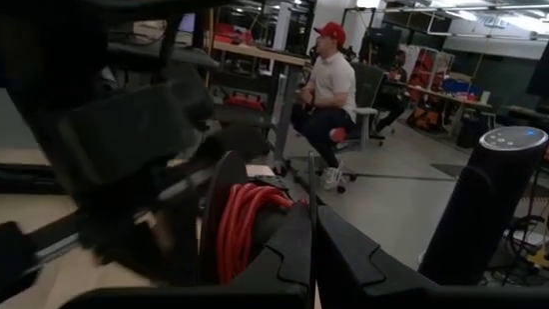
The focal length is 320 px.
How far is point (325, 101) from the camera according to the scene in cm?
259.7

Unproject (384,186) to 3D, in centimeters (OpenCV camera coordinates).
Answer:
(109.7, 31.9, 319.7)

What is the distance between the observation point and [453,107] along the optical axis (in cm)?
523.6

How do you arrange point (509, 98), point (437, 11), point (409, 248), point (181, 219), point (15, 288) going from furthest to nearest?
point (437, 11) → point (509, 98) → point (409, 248) → point (181, 219) → point (15, 288)

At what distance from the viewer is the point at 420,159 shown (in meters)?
4.33

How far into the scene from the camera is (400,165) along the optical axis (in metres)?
3.93

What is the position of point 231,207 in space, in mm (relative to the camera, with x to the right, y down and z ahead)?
(-15, 19, 115)

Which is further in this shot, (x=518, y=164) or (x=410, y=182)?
(x=410, y=182)

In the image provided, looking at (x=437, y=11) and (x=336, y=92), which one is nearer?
(x=336, y=92)

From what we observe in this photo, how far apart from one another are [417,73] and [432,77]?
248 millimetres

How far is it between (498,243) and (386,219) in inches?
71.89

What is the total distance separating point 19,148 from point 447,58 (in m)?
5.91

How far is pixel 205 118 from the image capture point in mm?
171

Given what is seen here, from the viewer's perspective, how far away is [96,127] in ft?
0.46

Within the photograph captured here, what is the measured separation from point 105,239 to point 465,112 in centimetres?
592.9

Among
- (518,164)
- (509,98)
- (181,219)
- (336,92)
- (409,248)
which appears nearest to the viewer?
(181,219)

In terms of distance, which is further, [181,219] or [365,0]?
[365,0]

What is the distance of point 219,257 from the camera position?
0.360 ft

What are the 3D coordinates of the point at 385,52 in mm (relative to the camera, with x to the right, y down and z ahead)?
(1436, -1311, 4187)

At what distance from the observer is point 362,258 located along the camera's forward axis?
0.07 meters

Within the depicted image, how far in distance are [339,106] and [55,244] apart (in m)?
2.54

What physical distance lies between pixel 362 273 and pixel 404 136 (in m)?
5.64

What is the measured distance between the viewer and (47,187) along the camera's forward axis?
1.743 feet
